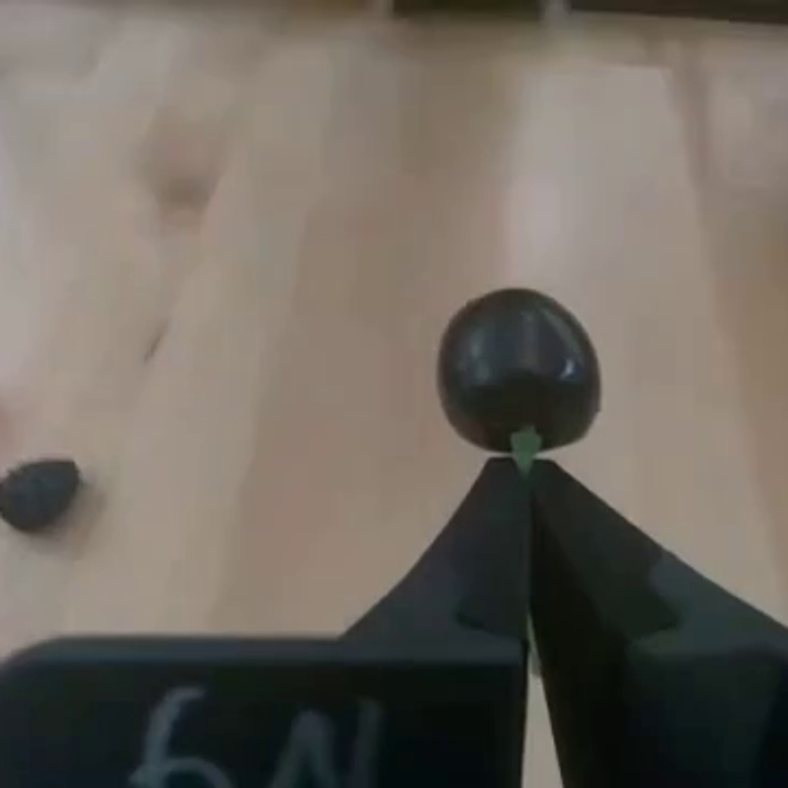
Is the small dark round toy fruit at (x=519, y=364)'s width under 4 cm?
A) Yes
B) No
A
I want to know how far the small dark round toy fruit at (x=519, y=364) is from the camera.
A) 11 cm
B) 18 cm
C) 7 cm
A
